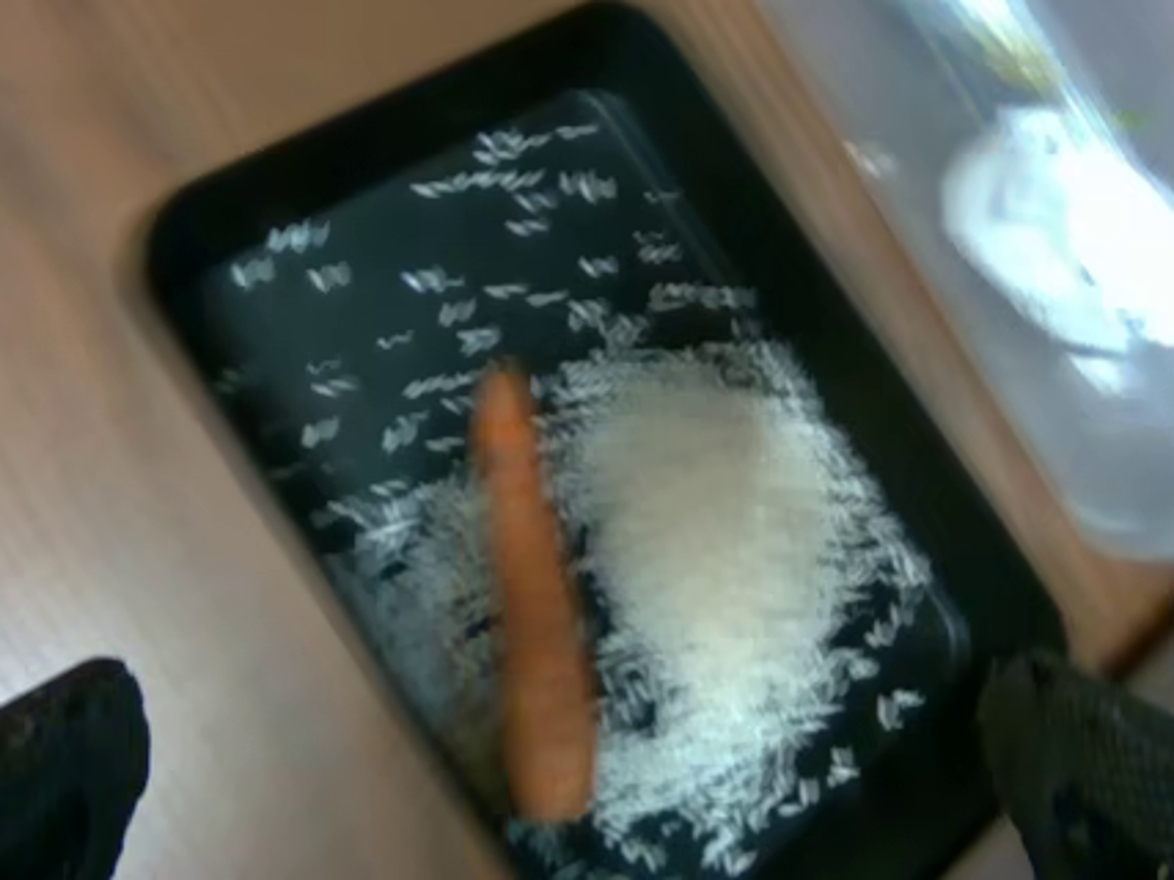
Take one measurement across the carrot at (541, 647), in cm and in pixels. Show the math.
Actual size ≈ 13.0 cm
Edge pixels: (514, 368), (558, 817)
Size in the image = √((558 − 514)² + (817 − 368)²) = 451 px
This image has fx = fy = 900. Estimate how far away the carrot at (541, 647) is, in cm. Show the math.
Distance from the camera = focal length × actual size ÷ size in the image = 900 × 13.0 ÷ 451 = 25.9 cm
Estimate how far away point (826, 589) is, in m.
0.298
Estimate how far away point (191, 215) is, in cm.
24.9
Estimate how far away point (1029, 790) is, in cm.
8.8
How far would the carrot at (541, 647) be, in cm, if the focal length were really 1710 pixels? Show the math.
Distance from the camera = focal length × actual size ÷ size in the image = 1710 × 13.0 ÷ 451 = 49.3 cm
